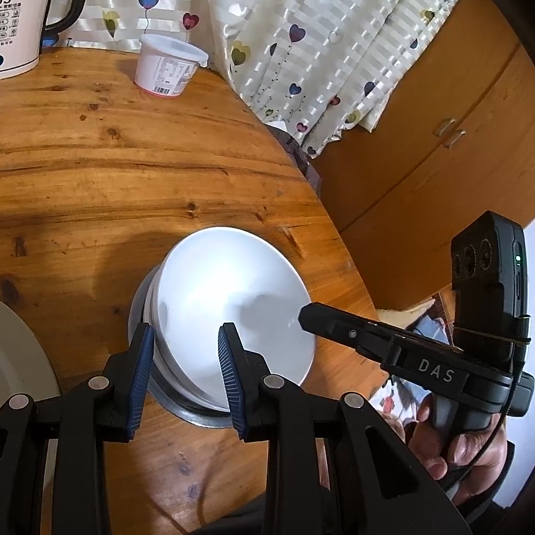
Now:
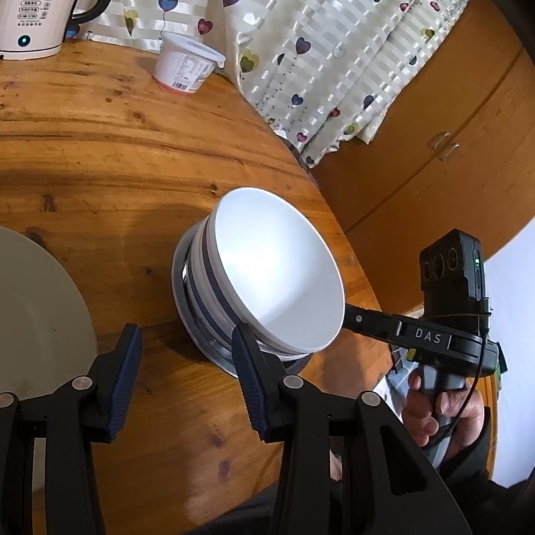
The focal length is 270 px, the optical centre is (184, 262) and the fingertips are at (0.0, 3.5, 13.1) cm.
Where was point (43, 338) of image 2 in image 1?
[12, 389]
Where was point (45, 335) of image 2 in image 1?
[14, 386]
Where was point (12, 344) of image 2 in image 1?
out of view
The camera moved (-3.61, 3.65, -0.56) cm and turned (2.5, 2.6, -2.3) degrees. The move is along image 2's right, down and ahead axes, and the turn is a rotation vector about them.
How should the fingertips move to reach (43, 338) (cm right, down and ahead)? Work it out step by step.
Match in image 1: (12, 389)
Lens distortion: too large to triangulate
Depth ~ 12.0 cm
Right of the camera ~ -7.2 cm
Down from the camera ~ 3.9 cm
Offset = (right, down, depth) - fingertips = (-7.2, 3.9, 12.0) - (0.0, 3.5, 13.1) = (-7.2, 0.4, -1.1) cm
If I closed now, would that point be between the fingertips? no
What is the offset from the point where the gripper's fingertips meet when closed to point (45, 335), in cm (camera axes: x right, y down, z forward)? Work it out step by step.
Match in image 1: (14, 386)
Lens distortion: too large to triangulate
Depth ~ 12.1 cm
Right of the camera ~ -7.1 cm
Down from the camera ~ 3.7 cm
Offset = (right, down, depth) - fingertips = (-7.1, 3.7, 12.1) - (0.0, 3.5, 13.1) = (-7.1, 0.2, -1.0) cm
If I closed now, would that point be between the fingertips? no
